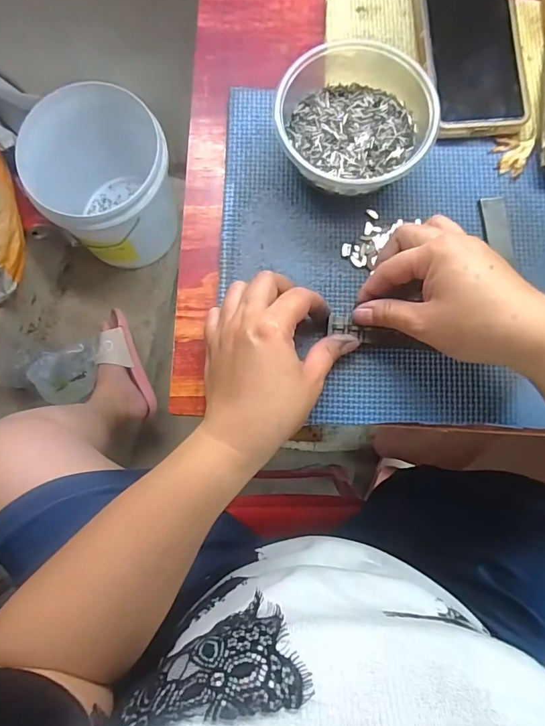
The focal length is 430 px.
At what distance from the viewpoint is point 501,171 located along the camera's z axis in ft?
1.22

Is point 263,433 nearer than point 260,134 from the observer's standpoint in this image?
Yes

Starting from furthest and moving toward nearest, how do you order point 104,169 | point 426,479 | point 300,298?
1. point 104,169
2. point 426,479
3. point 300,298

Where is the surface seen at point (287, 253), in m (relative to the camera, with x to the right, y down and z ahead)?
(0.010, -0.085, 0.349)

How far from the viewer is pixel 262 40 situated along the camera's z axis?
405 millimetres

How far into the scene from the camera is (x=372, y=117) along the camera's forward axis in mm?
352

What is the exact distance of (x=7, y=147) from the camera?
0.78 metres

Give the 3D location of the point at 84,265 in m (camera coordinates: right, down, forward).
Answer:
(-0.458, -0.231, 1.022)

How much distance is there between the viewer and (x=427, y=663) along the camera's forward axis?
0.632ft

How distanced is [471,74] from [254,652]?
0.45 meters

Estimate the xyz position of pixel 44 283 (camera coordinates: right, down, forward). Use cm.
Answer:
(-54.3, -18.4, 99.3)

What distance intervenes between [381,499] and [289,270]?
0.41m

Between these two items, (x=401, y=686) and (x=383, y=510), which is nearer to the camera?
(x=401, y=686)

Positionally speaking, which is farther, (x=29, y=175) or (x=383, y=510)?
(x=29, y=175)

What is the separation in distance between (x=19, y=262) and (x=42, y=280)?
0.550ft

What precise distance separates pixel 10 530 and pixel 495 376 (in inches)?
18.84

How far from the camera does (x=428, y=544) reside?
1.946 feet

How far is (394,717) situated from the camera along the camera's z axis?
17.6cm

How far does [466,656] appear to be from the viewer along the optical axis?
0.19 meters

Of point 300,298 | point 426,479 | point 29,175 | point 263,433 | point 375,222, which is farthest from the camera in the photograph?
point 29,175

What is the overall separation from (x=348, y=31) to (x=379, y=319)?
0.890 feet

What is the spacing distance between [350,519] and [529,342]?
1.444ft

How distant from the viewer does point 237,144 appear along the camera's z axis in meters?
0.37
